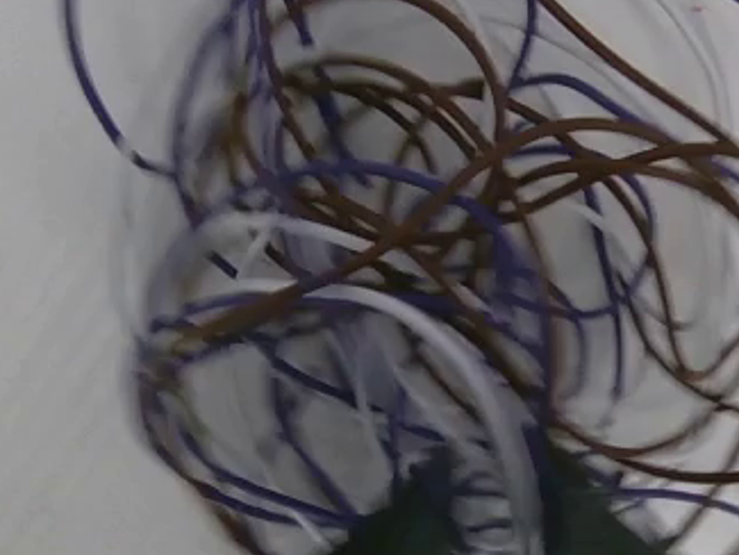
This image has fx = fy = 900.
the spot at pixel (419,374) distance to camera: 0.153 m
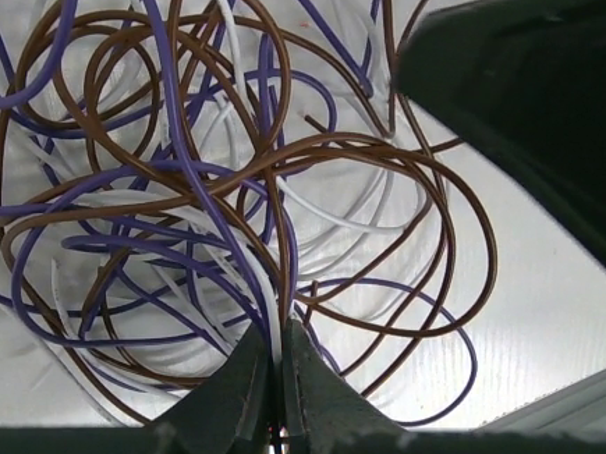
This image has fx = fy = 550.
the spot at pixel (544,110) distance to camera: 0.081 m
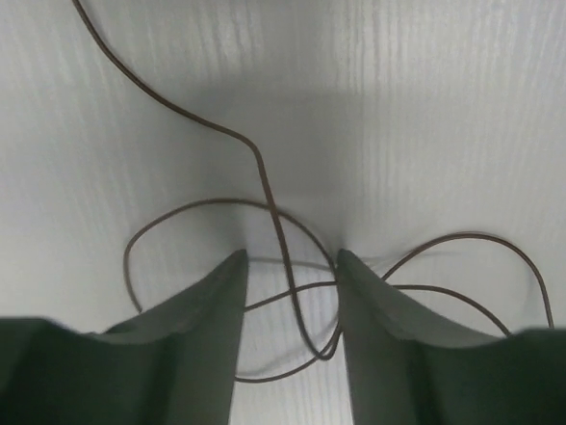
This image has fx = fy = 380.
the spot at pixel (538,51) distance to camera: 0.127 m
